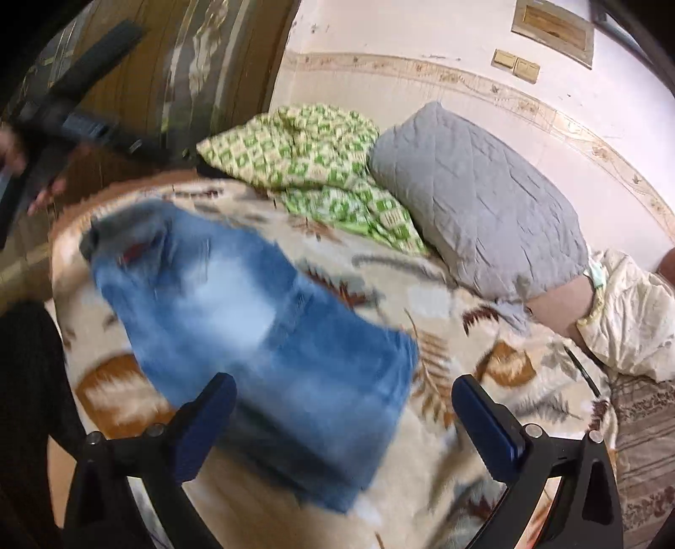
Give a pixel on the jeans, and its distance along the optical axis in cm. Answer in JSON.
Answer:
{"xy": [262, 338], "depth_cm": 24.9}

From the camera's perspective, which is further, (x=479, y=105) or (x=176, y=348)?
(x=479, y=105)

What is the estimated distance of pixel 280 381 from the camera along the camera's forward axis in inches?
8.29

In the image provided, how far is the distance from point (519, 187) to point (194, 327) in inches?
25.45

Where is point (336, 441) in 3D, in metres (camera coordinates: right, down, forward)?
(-0.004, 0.114, 0.183)

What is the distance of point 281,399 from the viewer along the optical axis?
199mm

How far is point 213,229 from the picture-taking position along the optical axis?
31.4 cm

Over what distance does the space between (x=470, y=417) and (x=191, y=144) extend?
1.281 m

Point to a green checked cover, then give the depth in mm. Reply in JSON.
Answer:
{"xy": [308, 156], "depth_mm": 543}

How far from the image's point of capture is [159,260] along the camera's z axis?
0.248 metres

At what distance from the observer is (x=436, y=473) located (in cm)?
19.3

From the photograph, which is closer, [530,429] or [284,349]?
[530,429]

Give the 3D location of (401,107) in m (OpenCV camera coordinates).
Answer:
(0.227, -0.715, 0.772)

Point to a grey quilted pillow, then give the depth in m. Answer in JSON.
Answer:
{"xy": [477, 203], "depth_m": 0.457}

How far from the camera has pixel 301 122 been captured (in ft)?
2.117

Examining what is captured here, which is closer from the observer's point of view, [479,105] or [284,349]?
[284,349]

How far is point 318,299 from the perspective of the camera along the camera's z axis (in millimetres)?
271

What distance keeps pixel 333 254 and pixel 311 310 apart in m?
0.209

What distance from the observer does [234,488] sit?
0.477 ft

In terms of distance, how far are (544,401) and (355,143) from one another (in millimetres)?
695

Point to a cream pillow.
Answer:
[633,313]
